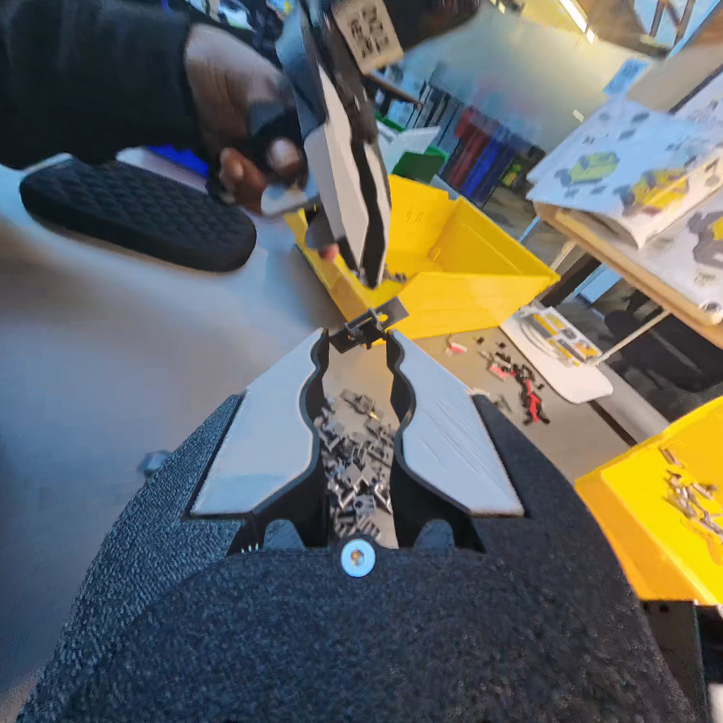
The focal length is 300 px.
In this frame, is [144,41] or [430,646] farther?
[144,41]

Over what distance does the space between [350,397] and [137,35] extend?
26.2 centimetres

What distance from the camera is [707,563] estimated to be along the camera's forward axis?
0.964ft

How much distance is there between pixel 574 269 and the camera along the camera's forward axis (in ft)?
7.253

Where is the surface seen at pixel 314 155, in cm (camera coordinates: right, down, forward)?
(-2.2, -9.7, 14.3)

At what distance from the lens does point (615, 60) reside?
313.3 cm

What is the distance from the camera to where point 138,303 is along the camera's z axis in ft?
0.781

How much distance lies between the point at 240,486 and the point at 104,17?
273 millimetres

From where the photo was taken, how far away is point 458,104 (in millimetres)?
4461

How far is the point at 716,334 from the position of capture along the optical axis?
31.7 centimetres

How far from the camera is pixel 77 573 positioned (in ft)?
0.437

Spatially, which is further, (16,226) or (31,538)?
(16,226)

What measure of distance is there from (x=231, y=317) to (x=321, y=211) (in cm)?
12.7

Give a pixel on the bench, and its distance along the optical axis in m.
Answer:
(78, 352), 0.196 m

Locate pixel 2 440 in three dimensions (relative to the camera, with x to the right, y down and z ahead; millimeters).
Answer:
(-180, 40, 152)

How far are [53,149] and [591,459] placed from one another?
21.55 inches

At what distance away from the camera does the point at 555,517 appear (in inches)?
2.43

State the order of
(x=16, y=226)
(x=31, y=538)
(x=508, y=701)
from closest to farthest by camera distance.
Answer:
1. (x=508, y=701)
2. (x=31, y=538)
3. (x=16, y=226)
